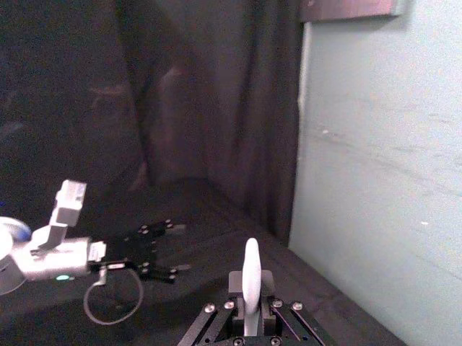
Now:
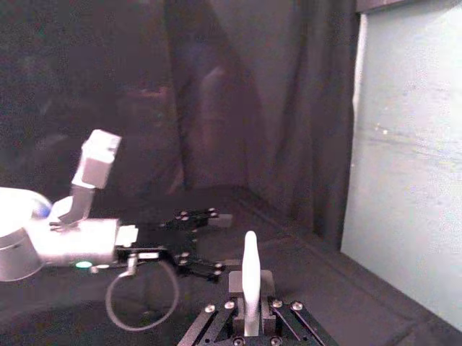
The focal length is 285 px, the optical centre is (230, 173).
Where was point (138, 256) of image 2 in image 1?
[108, 267]
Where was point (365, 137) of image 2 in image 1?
[310, 134]
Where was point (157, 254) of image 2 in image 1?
[123, 265]
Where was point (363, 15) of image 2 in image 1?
[307, 24]
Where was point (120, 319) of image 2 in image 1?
[96, 317]
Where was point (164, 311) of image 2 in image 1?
[132, 305]
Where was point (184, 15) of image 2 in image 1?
[139, 18]
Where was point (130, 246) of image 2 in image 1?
[100, 260]
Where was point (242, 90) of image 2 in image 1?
[199, 89]
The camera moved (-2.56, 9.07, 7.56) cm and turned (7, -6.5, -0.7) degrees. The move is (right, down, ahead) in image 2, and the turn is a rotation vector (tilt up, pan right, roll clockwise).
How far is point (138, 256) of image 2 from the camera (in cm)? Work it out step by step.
In image 1: (108, 267)
Lens distortion: small
Without the rotation = (108, 267) rotated by (-7, 6.5, 0.7) degrees = (139, 301)
Shift in y = 301 - 256 = 45 px
Pixels from centre = 301 - 173 = 128 px
Depth = (focal length · move down - pixels from centre · move ahead) / shift = (285 · 9.07 - 128 · 7.56) / 45 = (2584.95 - 967.68) / 45 = 1617.27 / 45 = 35.9 cm
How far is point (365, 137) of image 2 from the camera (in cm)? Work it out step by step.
In image 1: (310, 134)
Lens distortion: small
Without the rotation = (310, 134) rotated by (-7, 6.5, 0.7) degrees = (346, 169)
Shift in y = 169 - 137 = 32 px
Pixels from centre = 169 - 173 = -4 px
Depth = (focal length · move down - pixels from centre · move ahead) / shift = (285 · 9.07 - (-4) · 7.56) / 32 = (2584.95 - (-30.24)) / 32 = 2615.19 / 32 = 81.7 cm
